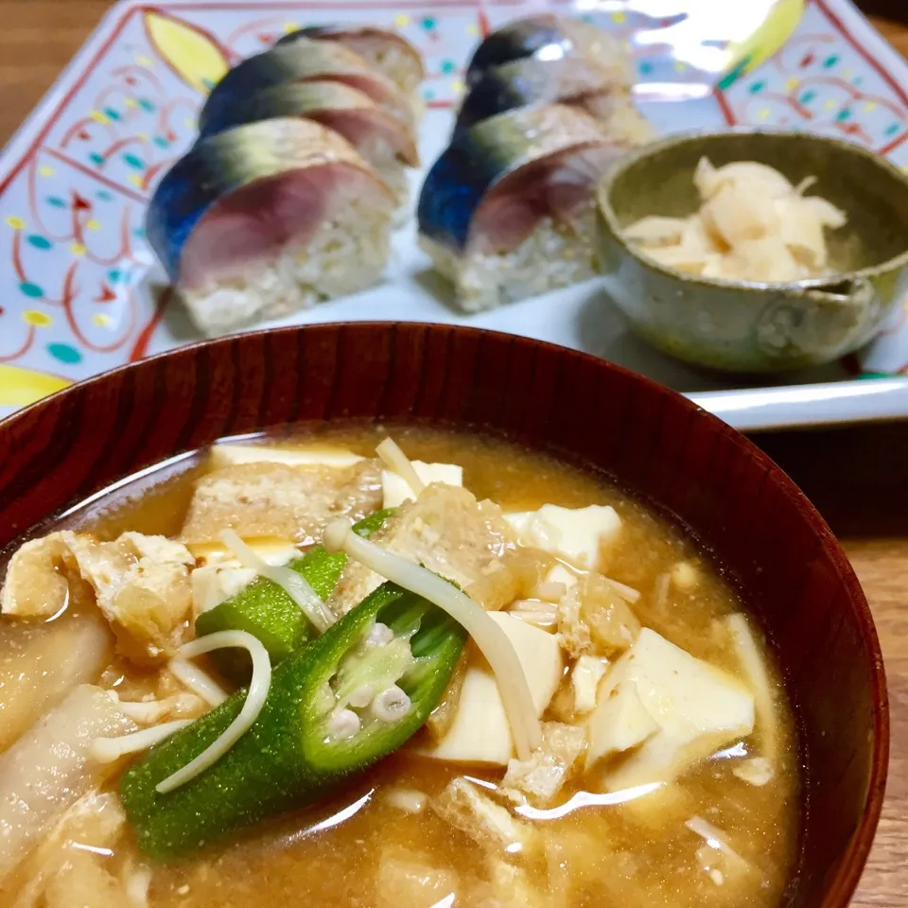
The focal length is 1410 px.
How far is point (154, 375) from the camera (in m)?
0.198
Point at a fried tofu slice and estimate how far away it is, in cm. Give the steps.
Location: (281, 499)
Edge pixels: (188, 513), (379, 486)
Span in the image = sqrt((379 - 188)^2 + (513 - 486)^2) = 193 px
True span ≈ 2.7 cm
Depth = focal length * true span / span in the image = 1410 * 2.7 / 193 = 19.7 cm
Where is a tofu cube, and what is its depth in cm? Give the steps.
Location: (673, 707)
Edge pixels: (592, 740), (742, 685)
Span in the image = sqrt((742 - 592)^2 + (740 - 685)^2) = 160 px
True span ≈ 2.0 cm
Depth = focal length * true span / span in the image = 1410 * 2.0 / 160 = 17.6 cm
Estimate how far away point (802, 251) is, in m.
0.253
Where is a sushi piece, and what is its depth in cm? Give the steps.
Location: (269, 222)
Edge pixels: (153, 249), (392, 194)
Span in the image = sqrt((392 - 153)^2 + (249 - 194)^2) = 245 px
True span ≈ 4.8 cm
Depth = focal length * true span / span in the image = 1410 * 4.8 / 245 = 27.6 cm
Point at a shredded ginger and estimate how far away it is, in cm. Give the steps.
Location: (743, 228)
Edge pixels: (624, 232), (844, 224)
Span in the image = sqrt((844 - 624)^2 + (232 - 224)^2) = 220 px
True span ≈ 4.0 cm
Depth = focal length * true span / span in the image = 1410 * 4.0 / 220 = 25.6 cm
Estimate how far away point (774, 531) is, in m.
0.186
